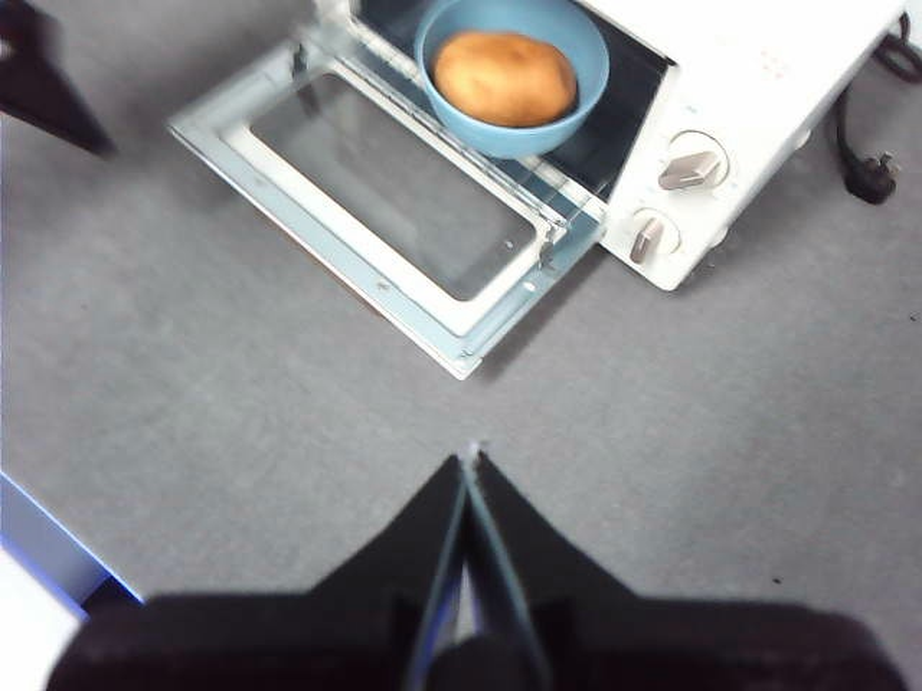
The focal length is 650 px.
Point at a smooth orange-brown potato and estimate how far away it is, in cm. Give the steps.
Pixel: (510, 79)
Opposite edges: (434, 79), (575, 79)
Apparent size = 575 - 434 = 141 px
Real size: about 9.0 cm
Depth = focal length * real size / apparent size = 650 * 9.0 / 141 = 41.5 cm
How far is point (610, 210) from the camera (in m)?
0.466
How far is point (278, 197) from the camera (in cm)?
46.4
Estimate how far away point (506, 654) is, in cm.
8.7
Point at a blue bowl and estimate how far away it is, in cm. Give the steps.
Pixel: (555, 22)
Opposite edges: (424, 79), (607, 79)
Apparent size = 607 - 424 = 183 px
Real size: about 11.7 cm
Depth = focal length * real size / apparent size = 650 * 11.7 / 183 = 41.6 cm
